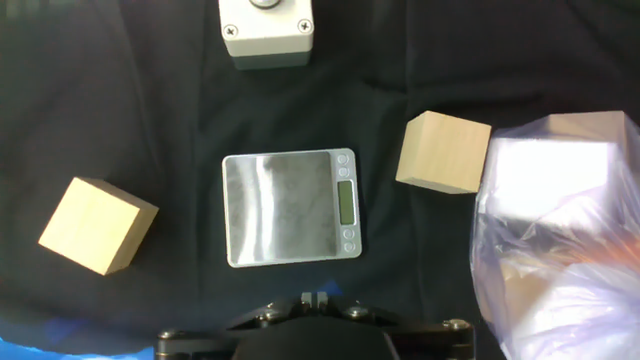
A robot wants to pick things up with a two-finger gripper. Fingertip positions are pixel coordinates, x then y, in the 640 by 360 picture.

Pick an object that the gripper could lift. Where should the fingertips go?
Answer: [[435, 200], [443, 110]]

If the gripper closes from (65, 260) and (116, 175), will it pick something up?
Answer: Yes

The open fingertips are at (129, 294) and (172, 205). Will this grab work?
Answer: No

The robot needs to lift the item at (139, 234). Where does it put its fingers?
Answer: [[89, 176], [120, 274]]

